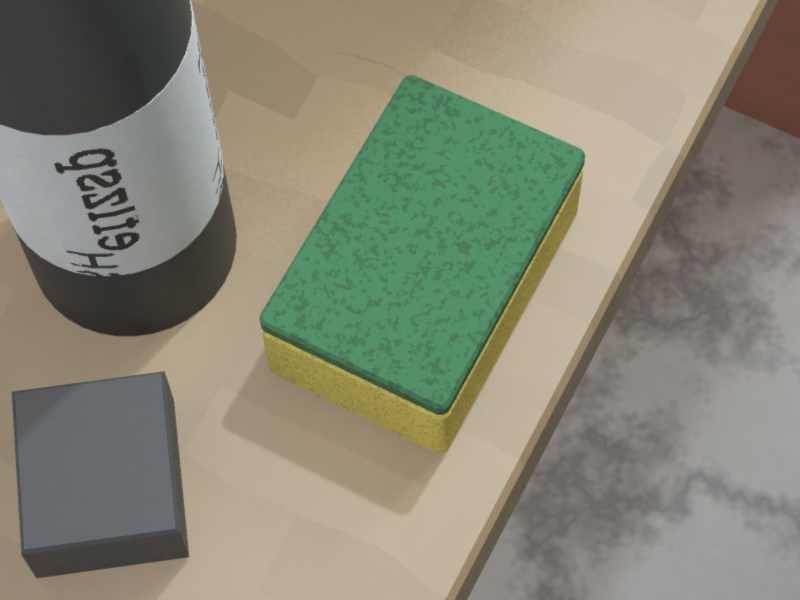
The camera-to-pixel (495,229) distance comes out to 0.527m.
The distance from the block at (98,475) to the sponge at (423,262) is 0.103m.
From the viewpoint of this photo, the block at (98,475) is 0.512m away.
